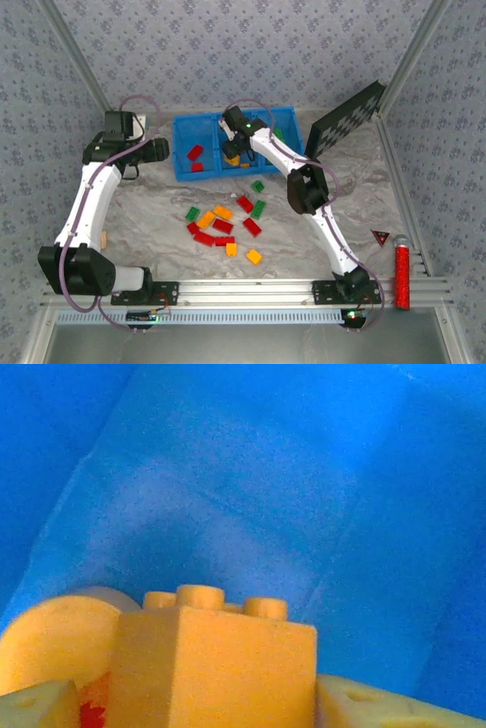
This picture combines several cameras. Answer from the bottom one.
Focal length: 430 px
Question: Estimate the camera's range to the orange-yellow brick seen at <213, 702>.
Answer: Around 7.5 cm

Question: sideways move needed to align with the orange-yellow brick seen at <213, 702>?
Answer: Right by 0.4 cm

